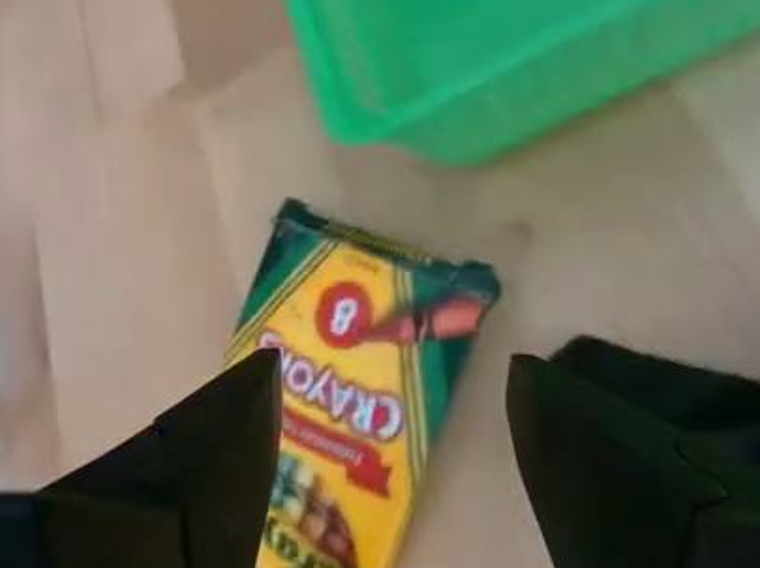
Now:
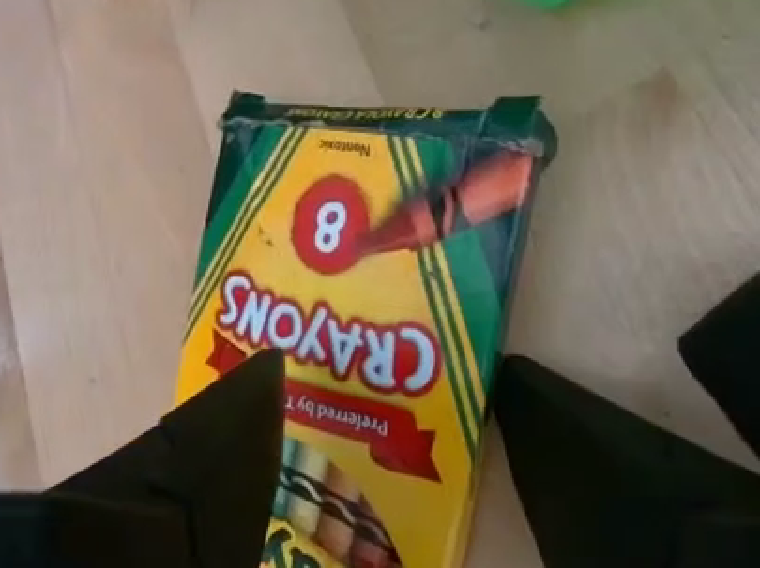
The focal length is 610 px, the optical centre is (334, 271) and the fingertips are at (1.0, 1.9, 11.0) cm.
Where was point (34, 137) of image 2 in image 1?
[78, 200]
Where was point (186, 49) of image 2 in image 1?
[209, 152]
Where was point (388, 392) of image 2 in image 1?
[365, 435]
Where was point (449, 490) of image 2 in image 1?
[394, 507]
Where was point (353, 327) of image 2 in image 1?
[348, 387]
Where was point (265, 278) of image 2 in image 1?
[291, 339]
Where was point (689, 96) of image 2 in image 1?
[539, 238]
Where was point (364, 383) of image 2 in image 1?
[350, 427]
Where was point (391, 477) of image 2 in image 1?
[357, 492]
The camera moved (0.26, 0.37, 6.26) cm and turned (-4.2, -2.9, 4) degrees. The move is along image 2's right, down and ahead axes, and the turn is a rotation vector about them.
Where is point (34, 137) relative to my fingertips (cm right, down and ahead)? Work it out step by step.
Same point in image 1: (78, 200)
Lens distortion: small
Without the rotation = (78, 200) rotated by (4.2, 2.9, -4) degrees = (105, 173)
Disparity in x = 105 − 34 = 71 px
Pixels from centre = 105 − 334 = -229 px
Depth = (focal length × move right − pixels from centre × move ahead) / disparity = (610 × 0.26 − (-229) × 6.26) / 71 = (158.6 − (-1433.54)) / 71 = 1592.14 / 71 = 22.4 cm
Right of the camera = (x − centre x) × depth / focal length = (34 − 334) × 22.4 / 610 = -11.0 cm
Down from the camera = (y − centre y) × depth / focal length = (137 − 271) × 22.4 / 610 = -4.9 cm
From the fingertips = (right, down, depth) − fingertips = (-11.0, -4.9, 22.4) − (1.0, 1.9, 11.0) = (-12.0, -6.8, 11.4) cm
Between the fingers? no
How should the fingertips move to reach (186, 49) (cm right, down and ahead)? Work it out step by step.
Same point in image 1: (209, 152)
Lens distortion: small
Without the rotation = (209, 152) rotated by (4.2, 2.9, -4) degrees = (229, 114)
Disparity in y = 114 − 49 = 65 px
Pixels from centre = 114 − 271 = -157 px
Depth = (focal length × move down − pixels from centre × move ahead) / disparity = (610 × 0.37 − (-157) × 6.26) / 65 = (225.7 − (-982.82)) / 65 = 1208.52 / 65 = 18.6 cm
Right of the camera = (x − centre x) × depth / focal length = (186 − 334) × 18.6 / 610 = -4.5 cm
Down from the camera = (y − centre y) × depth / focal length = (49 − 271) × 18.6 / 610 = -6.8 cm
From the fingertips = (right, down, depth) − fingertips = (-4.5, -6.8, 18.6) − (1.0, 1.9, 11.0) = (-5.5, -8.7, 7.6) cm
Between the fingers? no
